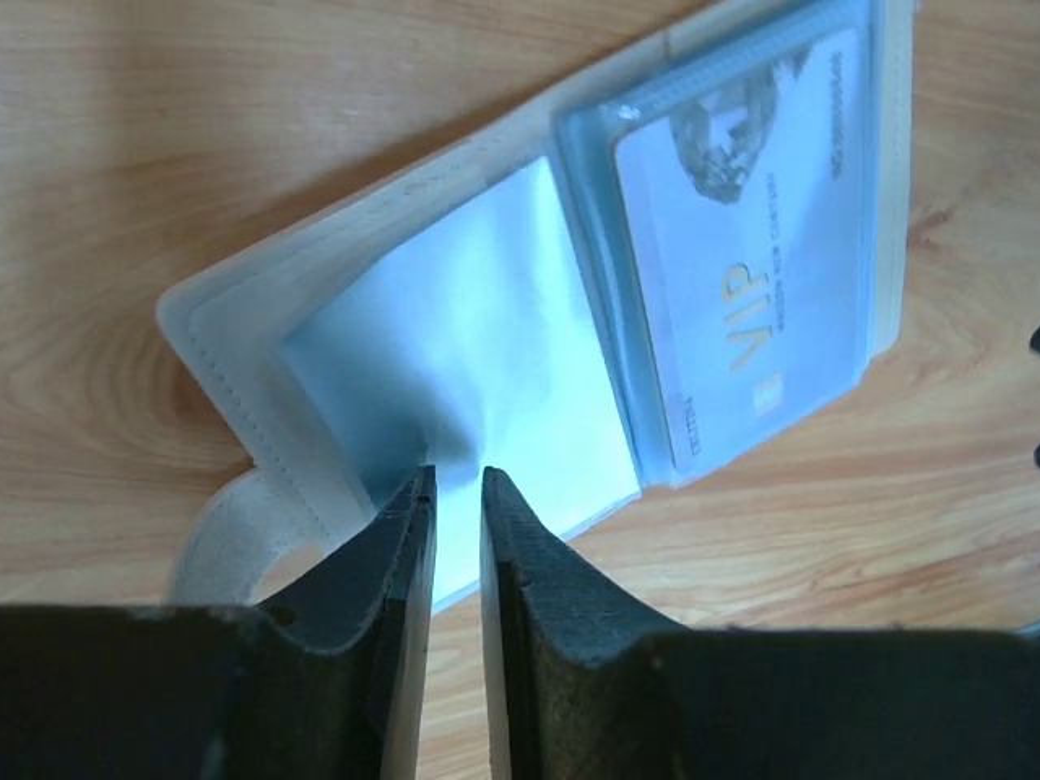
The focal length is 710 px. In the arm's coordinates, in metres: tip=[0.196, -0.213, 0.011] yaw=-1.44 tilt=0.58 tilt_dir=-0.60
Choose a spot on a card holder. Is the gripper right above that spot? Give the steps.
Card holder: at (598, 296)
Spot straight below the gripper: (441, 461)
Gap right in the picture ~ 0.029 m
Gap up in the picture ~ 0.039 m
Picture right, in the arm's axes = (cos(yaw), sin(yaw)) = (cos(-1.44), sin(-1.44)) = (0.130, -0.991)
Picture up, in the arm's axes = (-sin(yaw), cos(yaw)) = (0.991, 0.130)
Move = gap right * picture right + gap up * picture up = 0.029 * (0.130, -0.991) + 0.039 * (0.991, 0.130) = (0.042, -0.024) m
New position = tip + move = (0.196, -0.213) + (0.042, -0.024) = (0.238, -0.237) m
Length of the move = sqrt(0.042**2 + (-0.024)**2) = 0.048 m
Lined up (within 0.02 m)? 0.048 >= 0.02, so no
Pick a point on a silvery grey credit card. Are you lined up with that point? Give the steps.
Silvery grey credit card: at (743, 169)
Spot straight below the gripper: (441, 461)
Gap right in the picture ~ 0.055 m
Gap up in the picture ~ 0.062 m
Picture right, in the arm's axes = (cos(yaw), sin(yaw)) = (cos(-1.44), sin(-1.44)) = (0.130, -0.991)
Picture up, in the arm's axes = (-sin(yaw), cos(yaw)) = (0.991, 0.130)
Move = gap right * picture right + gap up * picture up = 0.055 * (0.130, -0.991) + 0.062 * (0.991, 0.130) = (0.069, -0.046) m
New position = tip + move = (0.196, -0.213) + (0.069, -0.046) = (0.265, -0.259) m
Length of the move = sqrt(0.069**2 + (-0.046)**2) = 0.083 m
Lined up (within 0.02 m)? 0.083 >= 0.02, so no
